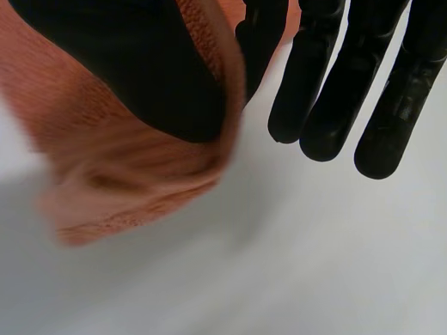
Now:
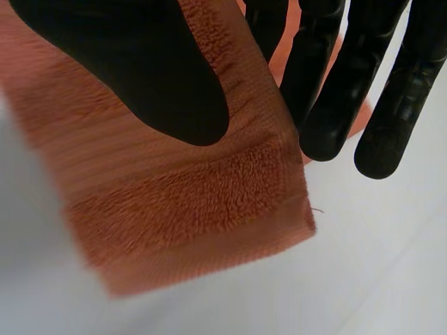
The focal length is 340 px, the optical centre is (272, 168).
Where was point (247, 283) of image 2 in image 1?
[259, 332]
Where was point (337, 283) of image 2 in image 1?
[351, 325]
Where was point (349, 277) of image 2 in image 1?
[364, 317]
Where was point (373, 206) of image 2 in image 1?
[386, 241]
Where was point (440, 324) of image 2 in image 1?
out of view
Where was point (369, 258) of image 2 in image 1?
[384, 296]
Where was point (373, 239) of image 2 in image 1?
[387, 275]
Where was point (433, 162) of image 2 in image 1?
out of view
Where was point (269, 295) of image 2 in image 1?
out of view
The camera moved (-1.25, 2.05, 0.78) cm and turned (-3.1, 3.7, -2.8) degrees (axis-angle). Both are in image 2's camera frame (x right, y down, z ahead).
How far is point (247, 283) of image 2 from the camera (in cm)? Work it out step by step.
Same point in image 1: (259, 332)
Lens distortion: small
With the camera's turn undone = (259, 332) rotated by (3.1, -3.7, 2.8) degrees = (230, 309)
Shift in y = 309 − 283 = 26 px
Pixels from centre = 309 − 168 = 141 px
Depth = (focal length × move down − pixels from centre × move ahead) ÷ shift = (340 × 2.05 − 141 × 0.78) ÷ 26 = (697 − 109.98) ÷ 26 = 587.02 ÷ 26 = 22.6 cm
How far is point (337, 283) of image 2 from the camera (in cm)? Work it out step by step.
Same point in image 1: (351, 325)
Lens distortion: small
With the camera's turn undone = (351, 325) rotated by (3.1, -3.7, 2.8) degrees = (320, 304)
Shift in y = 304 − 283 = 21 px
Pixels from centre = 304 − 168 = 136 px
Depth = (focal length × move down − pixels from centre × move ahead) ÷ shift = (340 × 2.05 − 136 × 0.78) ÷ 21 = (697 − 106.08) ÷ 21 = 590.92 ÷ 21 = 28.1 cm
